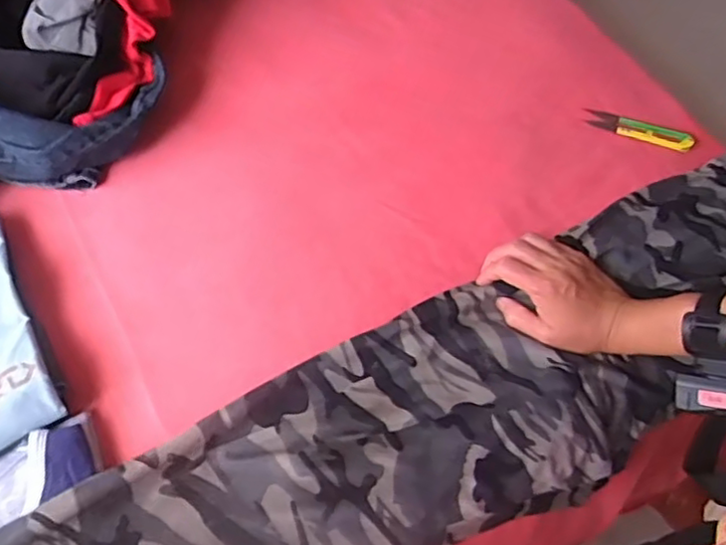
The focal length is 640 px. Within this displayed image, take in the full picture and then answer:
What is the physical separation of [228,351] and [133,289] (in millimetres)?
114

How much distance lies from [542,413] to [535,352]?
5.3cm

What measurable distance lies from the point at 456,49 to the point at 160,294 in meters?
0.445

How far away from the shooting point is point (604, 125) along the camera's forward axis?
716 mm

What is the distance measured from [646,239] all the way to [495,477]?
0.887ft

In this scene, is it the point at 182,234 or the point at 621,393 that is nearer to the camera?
the point at 621,393

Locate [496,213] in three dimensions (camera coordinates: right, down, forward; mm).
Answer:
(138, -61, 664)

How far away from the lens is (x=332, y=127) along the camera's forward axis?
2.358 ft

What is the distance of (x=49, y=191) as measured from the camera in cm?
67.0

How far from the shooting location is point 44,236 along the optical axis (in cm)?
65.1

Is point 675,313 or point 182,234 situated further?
point 182,234

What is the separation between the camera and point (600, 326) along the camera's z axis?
56.7 cm

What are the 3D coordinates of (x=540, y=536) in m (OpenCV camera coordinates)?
(0.189, 0.282, 0.685)

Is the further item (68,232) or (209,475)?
(68,232)

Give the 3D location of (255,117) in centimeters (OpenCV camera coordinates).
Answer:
(-12.1, -17.4, 72.1)

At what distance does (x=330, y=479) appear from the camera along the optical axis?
1.725ft

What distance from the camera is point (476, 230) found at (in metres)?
0.653

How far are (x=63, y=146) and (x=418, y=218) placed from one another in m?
0.357

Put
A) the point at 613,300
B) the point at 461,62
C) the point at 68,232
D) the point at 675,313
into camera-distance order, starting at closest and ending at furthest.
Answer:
the point at 675,313
the point at 613,300
the point at 68,232
the point at 461,62

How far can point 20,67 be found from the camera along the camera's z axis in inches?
26.75

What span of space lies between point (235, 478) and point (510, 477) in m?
0.230

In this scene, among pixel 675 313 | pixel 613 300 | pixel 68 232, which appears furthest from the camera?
pixel 68 232

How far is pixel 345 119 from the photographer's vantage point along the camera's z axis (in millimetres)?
727
